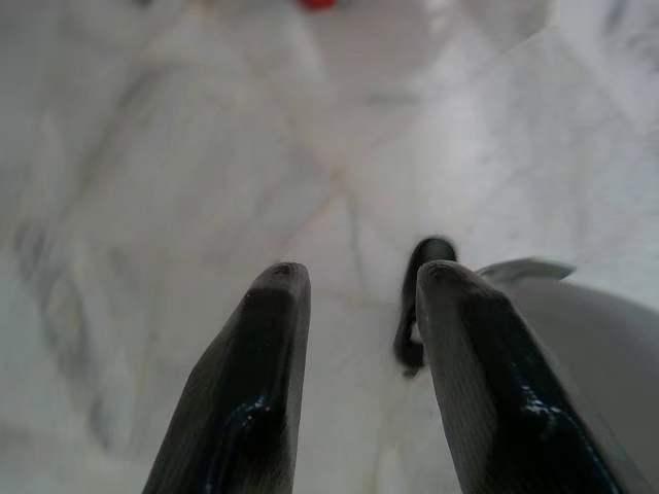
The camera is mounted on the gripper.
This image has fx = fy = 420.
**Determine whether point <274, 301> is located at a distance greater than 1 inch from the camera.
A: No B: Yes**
B

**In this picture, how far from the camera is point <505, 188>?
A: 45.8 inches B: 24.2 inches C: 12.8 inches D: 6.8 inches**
B

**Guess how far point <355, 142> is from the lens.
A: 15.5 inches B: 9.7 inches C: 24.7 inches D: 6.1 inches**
C

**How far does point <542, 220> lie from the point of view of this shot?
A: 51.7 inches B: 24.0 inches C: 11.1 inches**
B

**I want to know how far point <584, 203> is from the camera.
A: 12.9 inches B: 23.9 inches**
B

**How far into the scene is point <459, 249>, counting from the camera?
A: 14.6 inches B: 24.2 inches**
B

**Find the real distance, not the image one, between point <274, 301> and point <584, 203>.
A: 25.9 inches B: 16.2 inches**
A

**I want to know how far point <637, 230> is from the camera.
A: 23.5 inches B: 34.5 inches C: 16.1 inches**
A

